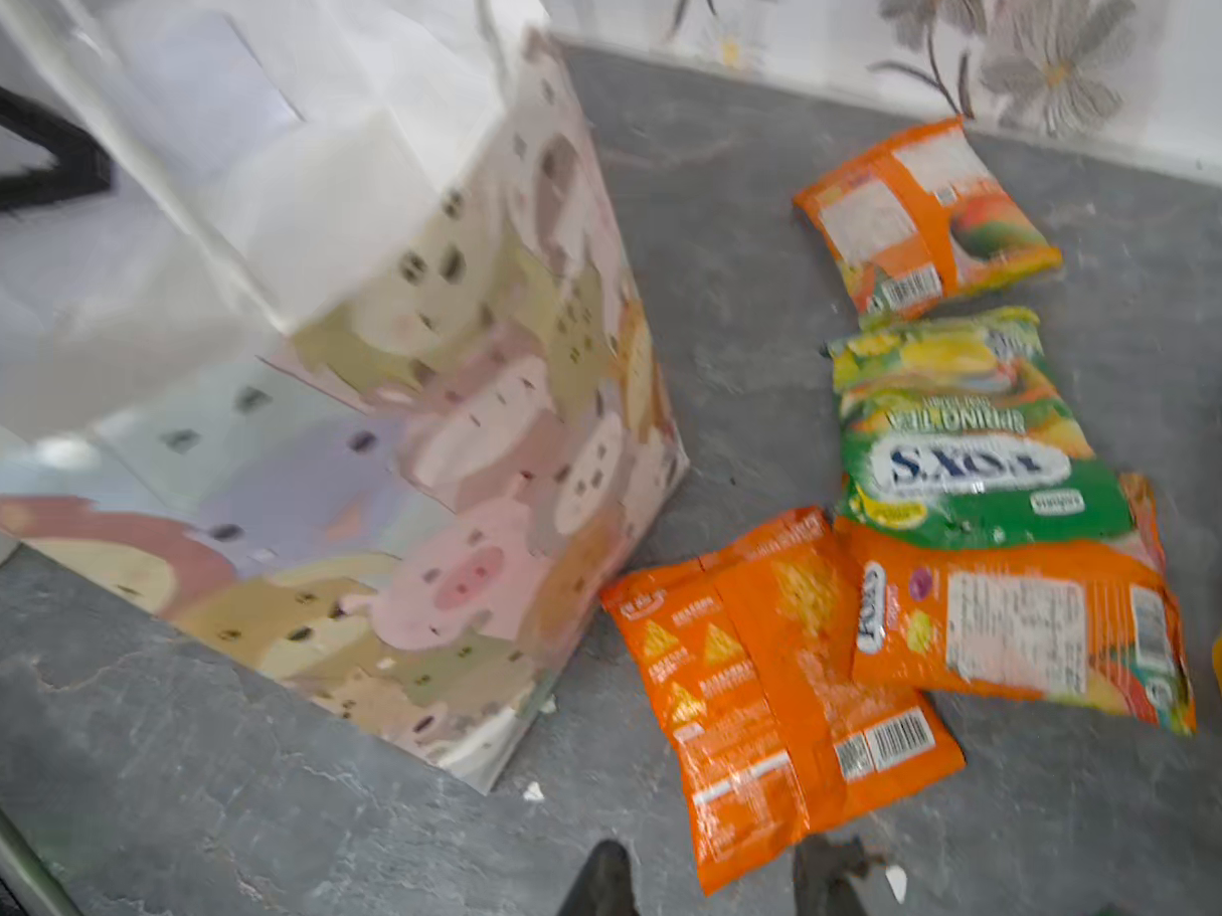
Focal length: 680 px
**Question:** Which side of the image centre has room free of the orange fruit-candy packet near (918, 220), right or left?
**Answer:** Left.

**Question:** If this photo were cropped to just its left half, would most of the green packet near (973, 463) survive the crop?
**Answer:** No.

